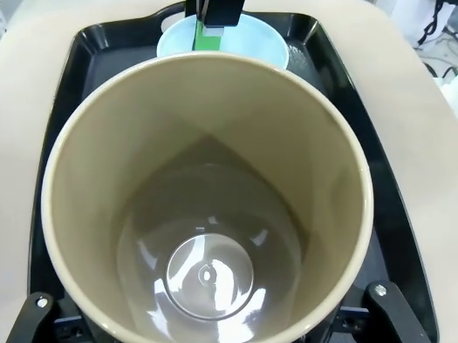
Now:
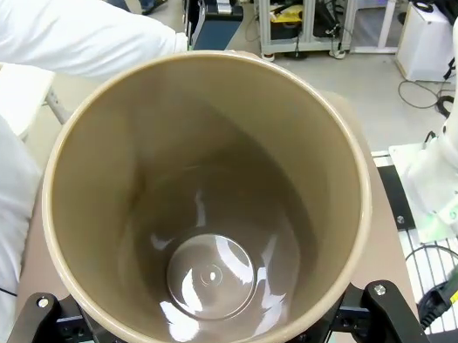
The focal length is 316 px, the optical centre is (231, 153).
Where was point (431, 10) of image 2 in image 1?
out of view
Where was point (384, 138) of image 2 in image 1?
hidden
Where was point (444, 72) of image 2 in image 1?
[419, 37]
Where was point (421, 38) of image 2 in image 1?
[399, 0]
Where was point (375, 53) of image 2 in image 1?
hidden
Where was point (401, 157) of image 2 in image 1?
hidden
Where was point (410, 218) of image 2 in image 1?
hidden
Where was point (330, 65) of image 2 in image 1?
hidden
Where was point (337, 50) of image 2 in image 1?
hidden
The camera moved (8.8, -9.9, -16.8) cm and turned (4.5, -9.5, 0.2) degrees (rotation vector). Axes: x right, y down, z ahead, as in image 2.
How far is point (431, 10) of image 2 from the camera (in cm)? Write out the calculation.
In image 1: out of view, so can't triangulate
Depth by eye ≈ 154.7 cm
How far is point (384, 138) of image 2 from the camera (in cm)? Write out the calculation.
In image 1: hidden, so can't triangulate
Depth by eye ≈ 163.2 cm
